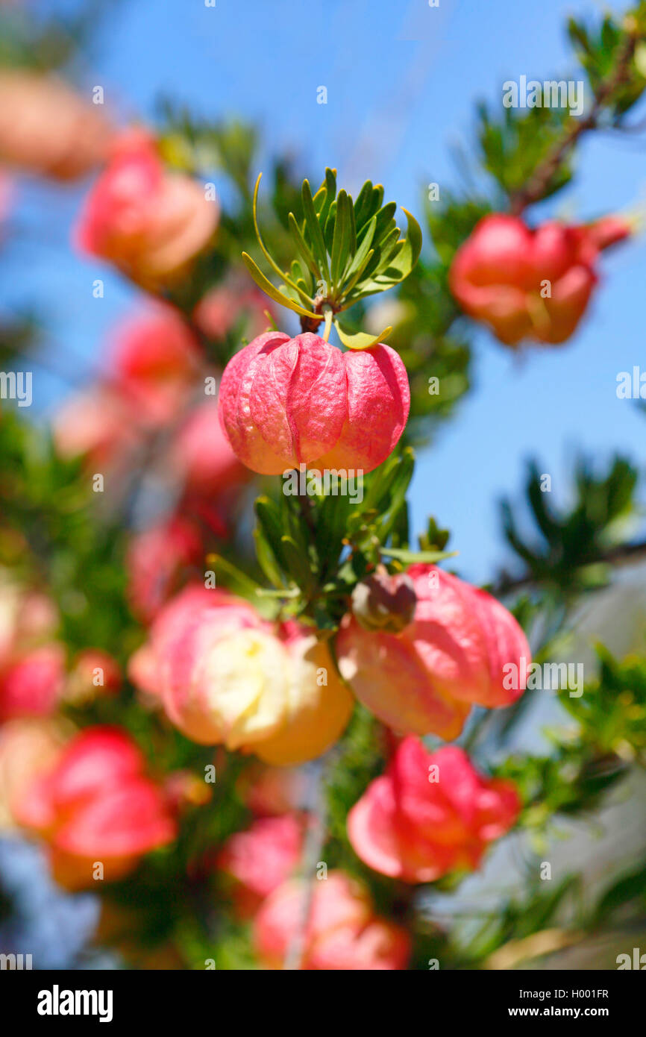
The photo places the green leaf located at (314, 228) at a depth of 151 millimeters.
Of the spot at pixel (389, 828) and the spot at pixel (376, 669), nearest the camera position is the spot at pixel (376, 669).
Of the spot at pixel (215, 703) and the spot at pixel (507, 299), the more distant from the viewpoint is the spot at pixel (507, 299).
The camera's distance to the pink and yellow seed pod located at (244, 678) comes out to 171 millimeters.
